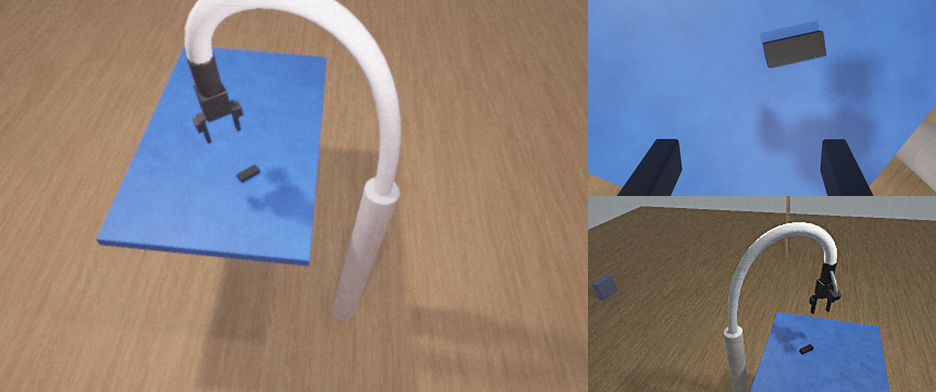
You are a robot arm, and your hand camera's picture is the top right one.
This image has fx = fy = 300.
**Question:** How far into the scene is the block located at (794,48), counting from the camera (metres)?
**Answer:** 0.295 m.

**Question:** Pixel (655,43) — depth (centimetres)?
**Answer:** 29.4 cm.

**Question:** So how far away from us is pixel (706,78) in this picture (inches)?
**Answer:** 12.2 in.

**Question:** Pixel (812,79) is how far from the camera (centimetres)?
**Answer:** 32.1 cm.

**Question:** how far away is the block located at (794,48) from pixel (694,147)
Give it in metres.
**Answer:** 0.155 m.

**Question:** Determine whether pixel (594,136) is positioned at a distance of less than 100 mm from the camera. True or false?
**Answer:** False.

